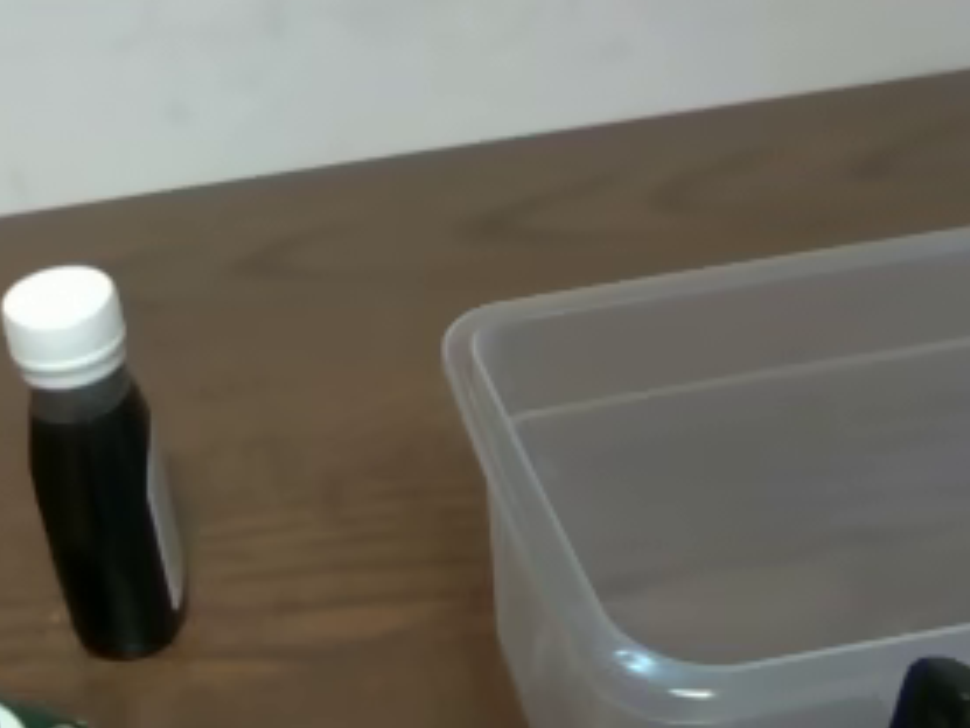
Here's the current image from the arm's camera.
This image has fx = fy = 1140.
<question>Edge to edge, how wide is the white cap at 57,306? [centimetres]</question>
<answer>3.0</answer>
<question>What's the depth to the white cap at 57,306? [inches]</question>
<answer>11.8</answer>
